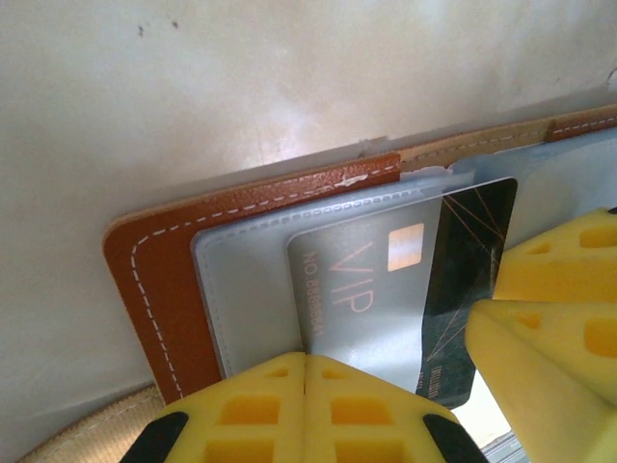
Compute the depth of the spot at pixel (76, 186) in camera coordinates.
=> From where the picture was taken, the spot at pixel (76, 186) is about 6 cm away.
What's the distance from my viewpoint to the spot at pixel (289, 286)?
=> The spot at pixel (289, 286) is at a depth of 8 cm.
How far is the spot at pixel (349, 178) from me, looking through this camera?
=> The camera sees the spot at pixel (349, 178) at a depth of 7 cm.
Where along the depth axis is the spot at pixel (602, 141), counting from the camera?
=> The distance between the camera and the spot at pixel (602, 141) comes out to 10 cm.
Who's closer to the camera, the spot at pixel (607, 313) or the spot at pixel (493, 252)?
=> Between the spot at pixel (607, 313) and the spot at pixel (493, 252), the one that comes first in depth is the spot at pixel (607, 313).
